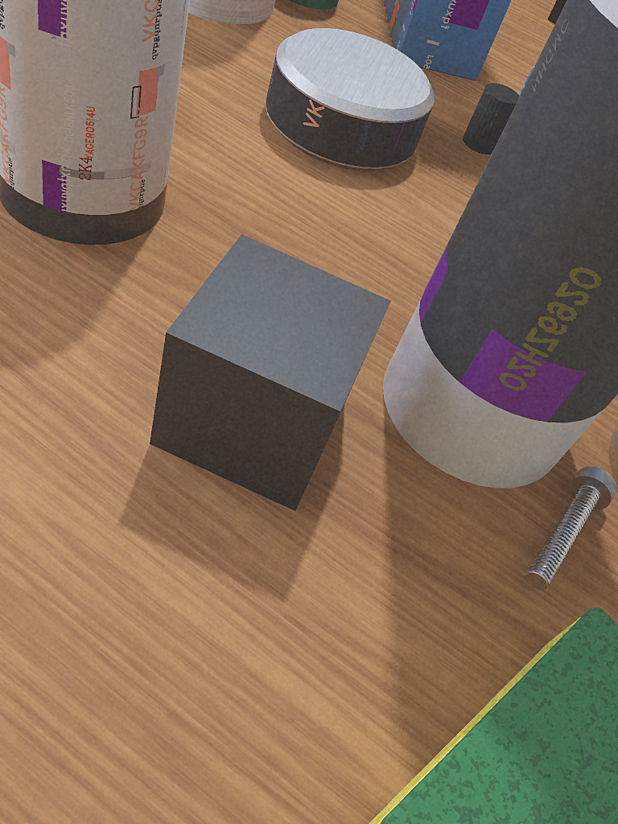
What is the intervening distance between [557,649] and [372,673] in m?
0.052

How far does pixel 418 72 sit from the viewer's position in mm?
393

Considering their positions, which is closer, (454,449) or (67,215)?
(454,449)

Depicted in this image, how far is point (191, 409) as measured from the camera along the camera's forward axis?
228mm

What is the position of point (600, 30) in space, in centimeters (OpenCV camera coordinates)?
(6.7, -8.8, 17.2)

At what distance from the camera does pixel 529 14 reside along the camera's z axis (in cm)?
58.9

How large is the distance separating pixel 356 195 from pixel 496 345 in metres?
0.170

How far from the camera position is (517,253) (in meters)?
0.209

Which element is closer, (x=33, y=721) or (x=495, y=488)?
(x=33, y=721)

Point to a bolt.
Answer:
(585, 500)

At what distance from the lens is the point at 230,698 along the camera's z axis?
0.203 meters

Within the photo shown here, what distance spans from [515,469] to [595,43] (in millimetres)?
140

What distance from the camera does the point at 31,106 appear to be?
0.840ft

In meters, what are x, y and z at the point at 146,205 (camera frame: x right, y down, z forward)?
(-0.066, -0.084, 0.302)

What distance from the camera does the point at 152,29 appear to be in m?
0.244

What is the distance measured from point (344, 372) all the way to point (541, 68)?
0.095 metres

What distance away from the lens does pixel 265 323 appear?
0.721 feet

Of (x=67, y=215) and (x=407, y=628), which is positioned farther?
(x=67, y=215)

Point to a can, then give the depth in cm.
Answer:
(348, 99), 35.6 cm
